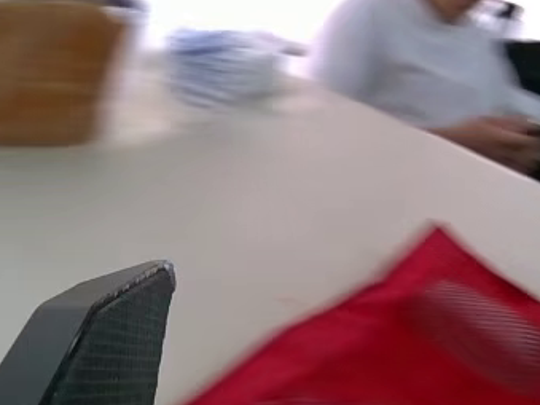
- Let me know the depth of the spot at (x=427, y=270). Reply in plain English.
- Roughly 41.7 centimeters from the viewpoint.
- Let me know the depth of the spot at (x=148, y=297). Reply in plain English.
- Roughly 9.3 centimeters from the viewpoint.
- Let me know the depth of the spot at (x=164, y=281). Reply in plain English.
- Roughly 10.1 centimeters from the viewpoint.
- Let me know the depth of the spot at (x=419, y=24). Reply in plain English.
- Roughly 108.0 centimeters from the viewpoint.
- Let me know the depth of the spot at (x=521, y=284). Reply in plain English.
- Roughly 44.8 centimeters from the viewpoint.
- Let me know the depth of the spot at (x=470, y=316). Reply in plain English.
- Roughly 37.5 centimeters from the viewpoint.
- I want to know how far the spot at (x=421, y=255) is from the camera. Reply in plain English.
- The spot at (x=421, y=255) sits about 43.6 centimeters away.
